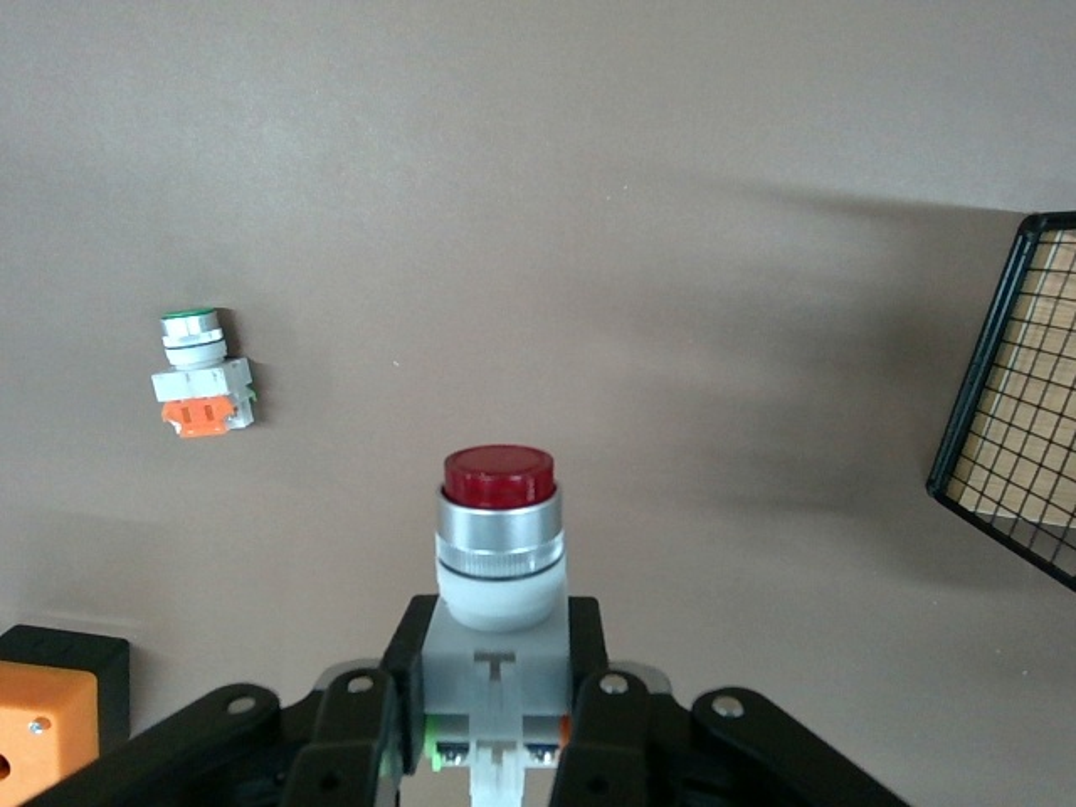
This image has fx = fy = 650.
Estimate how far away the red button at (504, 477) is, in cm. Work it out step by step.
True span ≈ 2.2 cm
Edges: (446, 477), (553, 477)
Span in pixels = 553 − 446 = 107 px
Depth = focal length × true span ÷ span in pixels = 650 × 2.2 ÷ 107 = 13.4 cm
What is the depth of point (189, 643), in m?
0.396
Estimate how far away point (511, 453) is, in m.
0.146
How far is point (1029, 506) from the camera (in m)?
0.326
